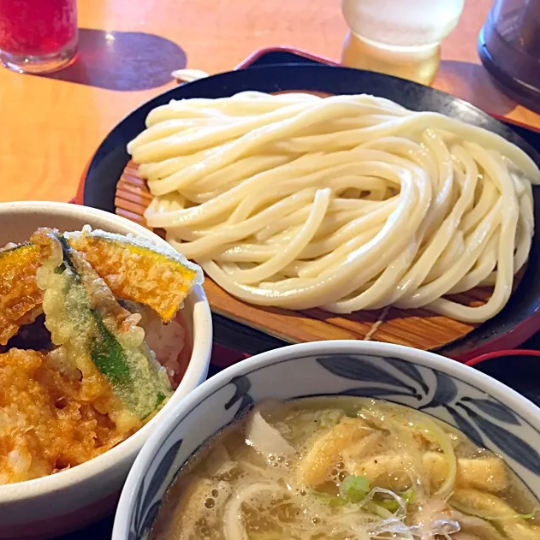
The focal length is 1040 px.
Depth of the bamboo draining mat at x=312, y=317 from the viewer, in metres?
0.530 meters
Which is further off, the green vegetable slice at x=98, y=329 or point x=397, y=143?
point x=397, y=143
Need depth of point x=469, y=204 from the camera. [metres]
0.569 meters
What's the z-distance of point x=274, y=375 from the camera, in metres?
0.374 meters
Find the distance between point x=400, y=518 and the camera. [metres]
0.375 meters
Q: distance between the green vegetable slice at x=98, y=329 and the bamboo draining mat at x=312, y=317, in metres?
0.164 meters
what is distance between point x=400, y=518 and point x=469, y=204
[metres]
0.252 meters
